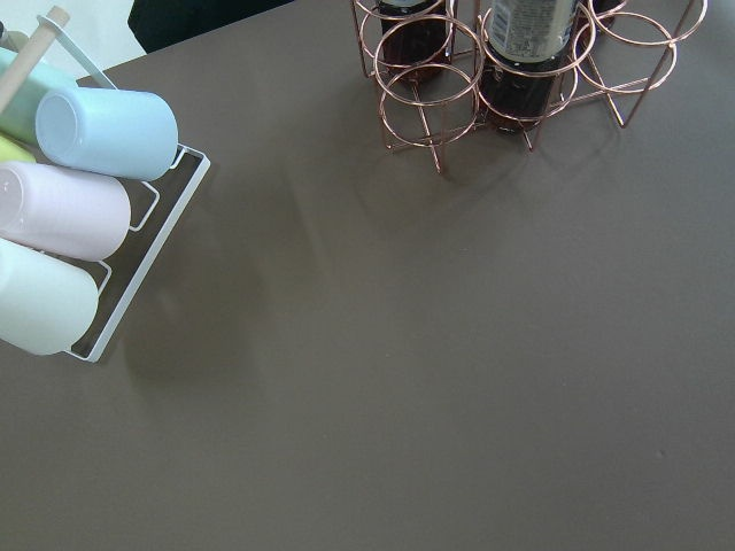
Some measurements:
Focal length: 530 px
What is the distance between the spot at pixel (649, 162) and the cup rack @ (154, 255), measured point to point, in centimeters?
~47.9 cm
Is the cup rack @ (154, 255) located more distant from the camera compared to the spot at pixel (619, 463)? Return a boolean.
True
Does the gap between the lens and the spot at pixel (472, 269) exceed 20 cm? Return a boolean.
True
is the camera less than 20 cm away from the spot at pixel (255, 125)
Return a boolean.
False
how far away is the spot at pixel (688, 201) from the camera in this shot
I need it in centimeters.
47.9 cm.
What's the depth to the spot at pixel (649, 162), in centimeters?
Roughly 49.5 cm from the viewpoint.
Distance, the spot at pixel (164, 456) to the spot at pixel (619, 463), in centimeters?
About 37.9 cm apart.
